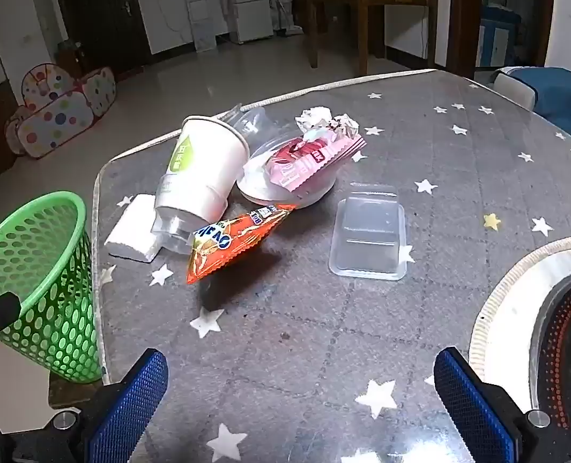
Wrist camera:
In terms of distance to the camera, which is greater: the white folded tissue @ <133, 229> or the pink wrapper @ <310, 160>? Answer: white folded tissue
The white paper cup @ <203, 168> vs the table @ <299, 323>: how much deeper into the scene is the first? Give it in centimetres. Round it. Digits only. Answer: 4
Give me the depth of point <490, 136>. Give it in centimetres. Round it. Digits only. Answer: 39
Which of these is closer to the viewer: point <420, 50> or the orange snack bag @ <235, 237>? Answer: orange snack bag @ <235, 237>
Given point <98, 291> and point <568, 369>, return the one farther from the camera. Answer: point <98, 291>
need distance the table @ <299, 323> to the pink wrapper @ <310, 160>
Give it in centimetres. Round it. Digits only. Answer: 11
